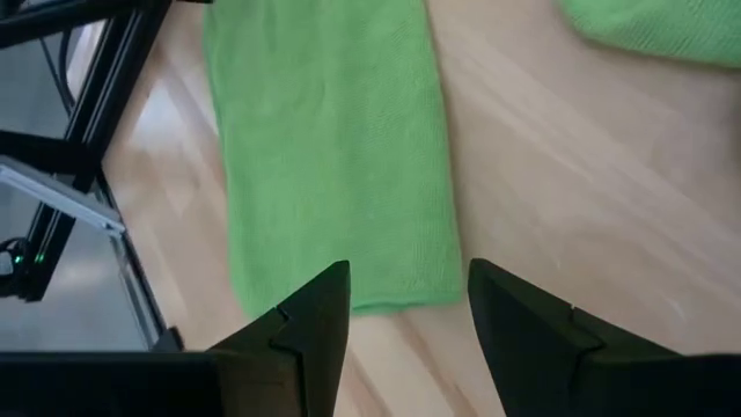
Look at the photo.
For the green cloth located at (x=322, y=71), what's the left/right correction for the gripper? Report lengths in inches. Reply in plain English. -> Taken left-right from the claw, the green cloth located at (x=322, y=71) is located 1.8 in to the left.
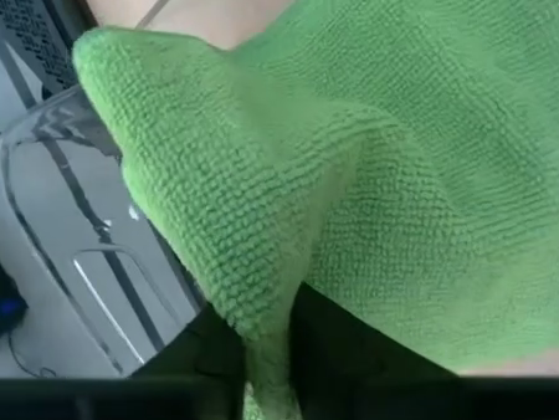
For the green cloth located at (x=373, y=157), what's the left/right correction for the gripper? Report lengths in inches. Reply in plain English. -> Taken left-right from the claw, the green cloth located at (x=373, y=157) is located 1.1 in to the right.
